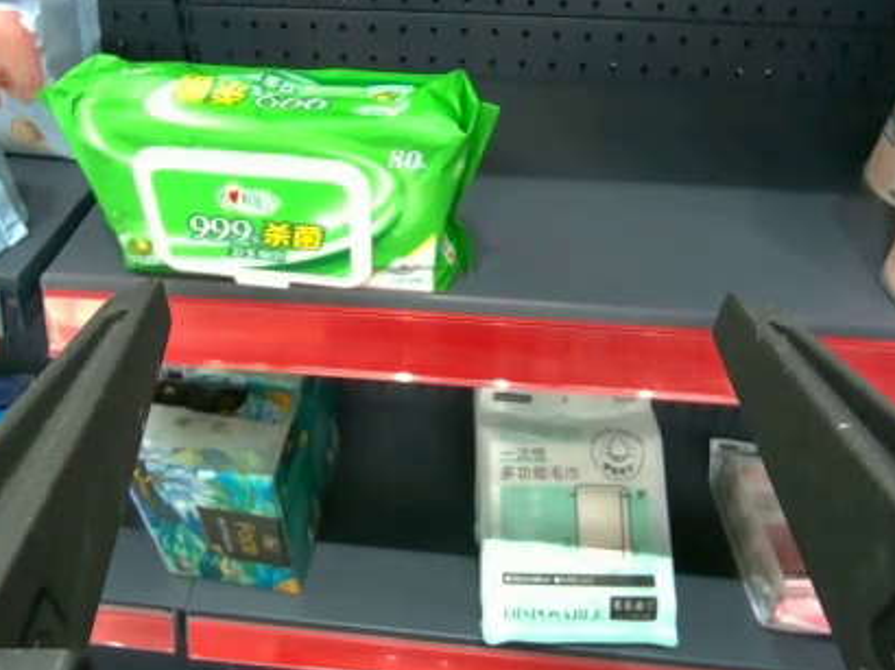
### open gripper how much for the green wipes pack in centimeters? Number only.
10.4

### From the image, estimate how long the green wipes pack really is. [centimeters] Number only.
18.6

